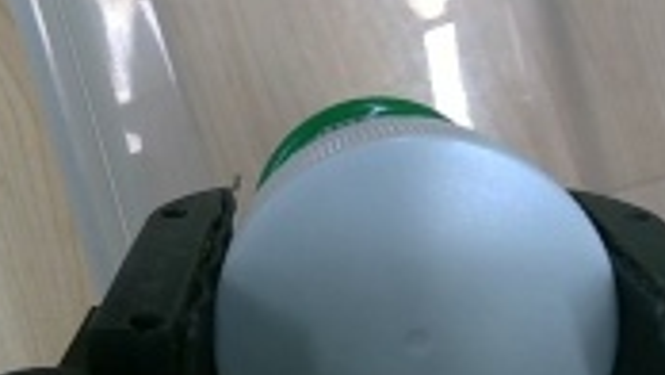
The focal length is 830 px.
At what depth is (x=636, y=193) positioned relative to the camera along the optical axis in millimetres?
220

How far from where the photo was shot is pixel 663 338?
0.245 feet

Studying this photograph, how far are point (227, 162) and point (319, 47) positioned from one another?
37 mm

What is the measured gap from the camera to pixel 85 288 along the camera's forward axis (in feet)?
0.706

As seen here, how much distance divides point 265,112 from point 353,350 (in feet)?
0.450

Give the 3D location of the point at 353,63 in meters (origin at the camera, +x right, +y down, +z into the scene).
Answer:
(0.005, -0.031, 0.212)

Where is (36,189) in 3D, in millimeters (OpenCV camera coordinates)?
(-76, 1, 212)

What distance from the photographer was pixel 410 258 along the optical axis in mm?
80

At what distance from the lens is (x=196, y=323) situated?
0.077 m

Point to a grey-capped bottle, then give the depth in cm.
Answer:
(414,319), 8.0 cm

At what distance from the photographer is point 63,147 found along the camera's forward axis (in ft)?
0.692

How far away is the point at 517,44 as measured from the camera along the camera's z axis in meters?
0.214

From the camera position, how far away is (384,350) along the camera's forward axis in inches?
3.18

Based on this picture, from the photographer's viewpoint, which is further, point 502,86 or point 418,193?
point 502,86

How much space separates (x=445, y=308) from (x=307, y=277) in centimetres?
1.4

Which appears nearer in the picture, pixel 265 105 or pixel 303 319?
pixel 303 319

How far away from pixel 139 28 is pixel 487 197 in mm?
148
